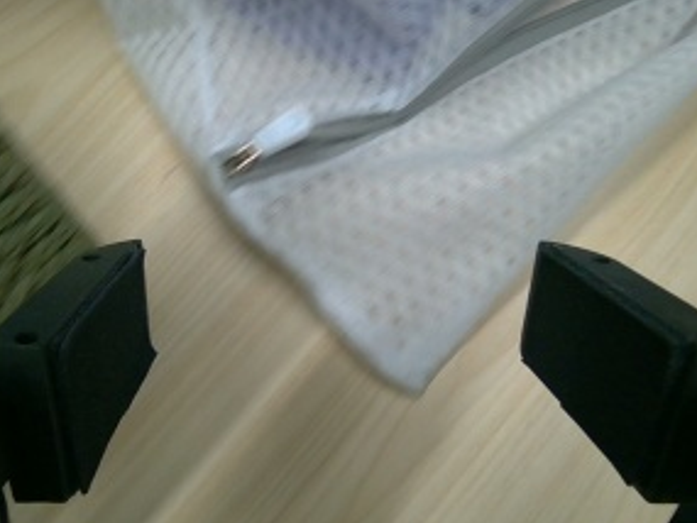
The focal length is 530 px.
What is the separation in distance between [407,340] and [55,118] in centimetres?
13.7

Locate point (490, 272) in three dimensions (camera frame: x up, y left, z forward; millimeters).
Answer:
(-3, -43, 168)

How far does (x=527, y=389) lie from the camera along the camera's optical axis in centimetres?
16.2

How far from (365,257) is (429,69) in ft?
0.233

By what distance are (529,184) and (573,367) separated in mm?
95

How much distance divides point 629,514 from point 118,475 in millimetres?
144

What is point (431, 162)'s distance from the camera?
0.177 m

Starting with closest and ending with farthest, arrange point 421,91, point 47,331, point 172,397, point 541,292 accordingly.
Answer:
point 47,331 < point 541,292 < point 172,397 < point 421,91

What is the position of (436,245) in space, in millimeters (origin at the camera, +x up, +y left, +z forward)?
(5, -27, 168)

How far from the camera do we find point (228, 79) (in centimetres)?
17.7

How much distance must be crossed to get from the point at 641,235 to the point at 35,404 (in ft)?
0.596

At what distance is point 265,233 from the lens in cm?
16.5

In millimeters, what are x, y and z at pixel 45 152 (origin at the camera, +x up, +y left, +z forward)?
(36, 100, 166)

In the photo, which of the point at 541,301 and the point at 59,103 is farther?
the point at 59,103

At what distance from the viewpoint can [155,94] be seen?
0.177 meters

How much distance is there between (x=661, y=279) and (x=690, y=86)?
74mm

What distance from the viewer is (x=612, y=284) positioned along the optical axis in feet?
0.288

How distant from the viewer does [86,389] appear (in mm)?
72

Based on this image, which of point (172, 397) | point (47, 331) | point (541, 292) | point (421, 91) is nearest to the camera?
point (47, 331)

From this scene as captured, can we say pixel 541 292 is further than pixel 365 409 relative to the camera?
No

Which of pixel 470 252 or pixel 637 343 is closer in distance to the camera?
pixel 637 343

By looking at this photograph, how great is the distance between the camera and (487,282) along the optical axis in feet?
0.549

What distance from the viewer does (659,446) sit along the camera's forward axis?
7.7cm
